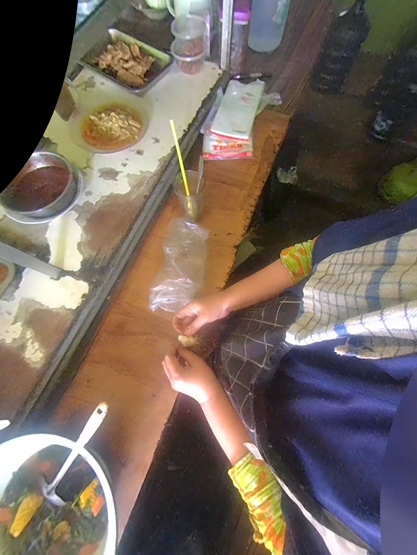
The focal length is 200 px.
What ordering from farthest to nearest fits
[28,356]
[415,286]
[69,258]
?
[69,258] > [28,356] > [415,286]

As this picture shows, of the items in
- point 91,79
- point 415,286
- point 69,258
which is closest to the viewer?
point 415,286

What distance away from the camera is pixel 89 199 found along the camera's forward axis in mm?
544

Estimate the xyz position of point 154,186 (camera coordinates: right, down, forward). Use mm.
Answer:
(-151, -251, 553)

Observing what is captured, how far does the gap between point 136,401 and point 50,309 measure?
0.286m

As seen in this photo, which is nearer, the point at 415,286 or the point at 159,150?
the point at 415,286

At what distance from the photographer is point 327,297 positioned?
0.188 meters

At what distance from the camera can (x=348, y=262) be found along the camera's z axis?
0.193 meters

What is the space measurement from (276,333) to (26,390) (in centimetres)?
47.9

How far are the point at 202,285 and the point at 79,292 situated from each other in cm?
29.0

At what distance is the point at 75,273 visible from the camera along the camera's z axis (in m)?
0.481

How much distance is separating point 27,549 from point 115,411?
0.774ft

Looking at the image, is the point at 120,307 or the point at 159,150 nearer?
the point at 120,307

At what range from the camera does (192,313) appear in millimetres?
405

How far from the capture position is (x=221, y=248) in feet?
1.786

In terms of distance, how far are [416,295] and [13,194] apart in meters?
0.749

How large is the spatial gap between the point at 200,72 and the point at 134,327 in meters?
0.840

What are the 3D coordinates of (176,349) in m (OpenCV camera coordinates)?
(-0.061, 0.137, 0.378)

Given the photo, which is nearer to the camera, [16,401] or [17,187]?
[16,401]

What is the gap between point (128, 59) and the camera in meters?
0.653

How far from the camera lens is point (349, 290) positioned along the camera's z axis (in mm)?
174

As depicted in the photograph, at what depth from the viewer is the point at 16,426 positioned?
34.5cm

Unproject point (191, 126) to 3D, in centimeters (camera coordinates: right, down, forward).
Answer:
(-5.2, -46.5, 61.4)
